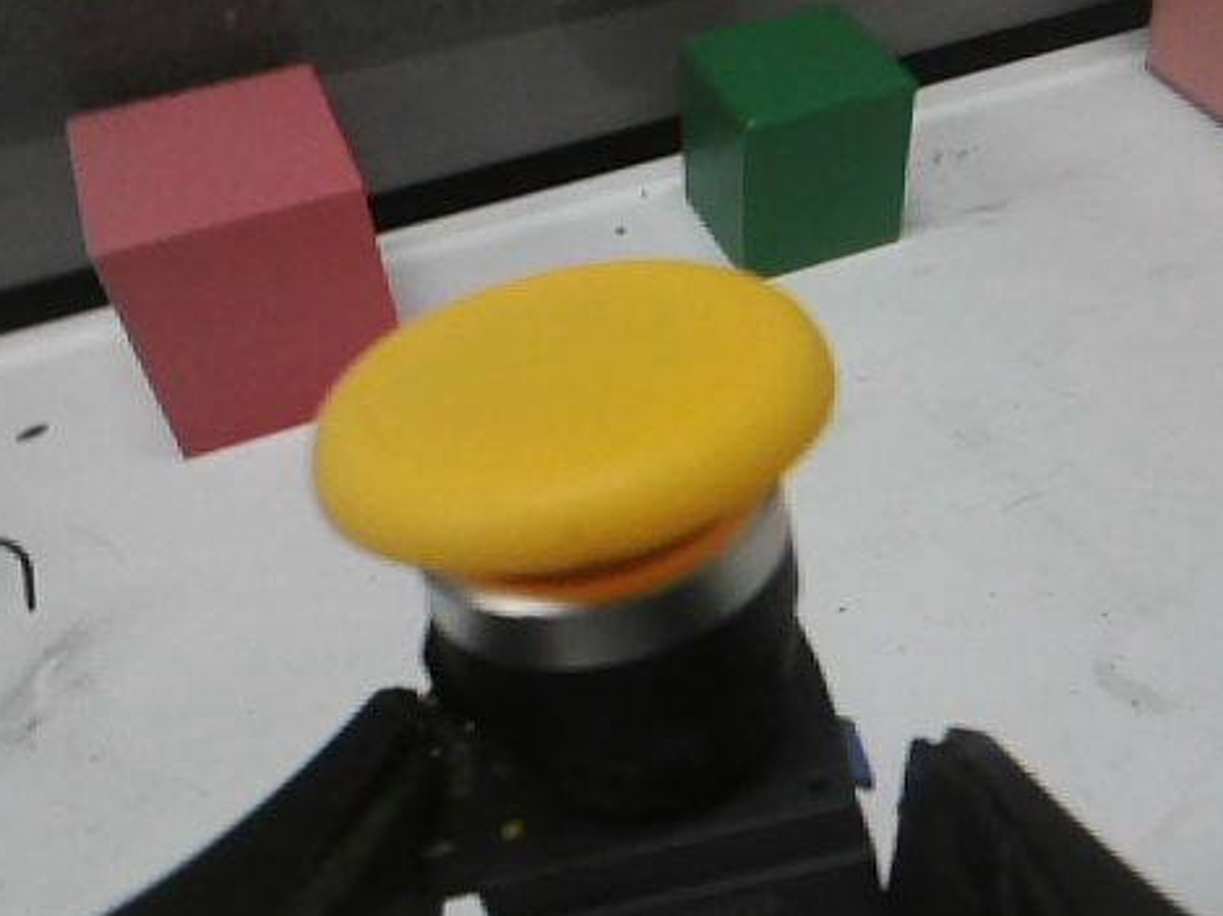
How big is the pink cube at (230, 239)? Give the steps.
Actual size ≈ 8.4 cm
Opposite edges: (192, 89), (279, 427)
Size in pixels = √((279 - 192)² + (427 - 89)²) = 349 px
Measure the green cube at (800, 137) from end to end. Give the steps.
Actual size ≈ 6.8 cm
Opposite edges: (794, 12), (808, 265)
Size in pixels = √((808 - 794)² + (265 - 12)²) = 253 px
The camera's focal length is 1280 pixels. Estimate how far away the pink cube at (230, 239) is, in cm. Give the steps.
Depth = focal length · actual size / size in pixels = 1280 · 8.4 / 349 = 30.8 cm
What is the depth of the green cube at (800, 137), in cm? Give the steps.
Depth = focal length · actual size / size in pixels = 1280 · 6.8 / 253 = 34.4 cm
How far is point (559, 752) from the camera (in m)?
0.103
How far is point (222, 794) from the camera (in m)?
0.252
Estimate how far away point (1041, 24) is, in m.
0.428
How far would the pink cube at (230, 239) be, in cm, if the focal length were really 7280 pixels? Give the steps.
Depth = focal length · actual size / size in pixels = 7280 · 8.4 / 349 = 175.2 cm
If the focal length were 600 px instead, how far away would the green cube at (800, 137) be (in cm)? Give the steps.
Depth = focal length · actual size / size in pixels = 600 · 6.8 / 253 = 16.1 cm
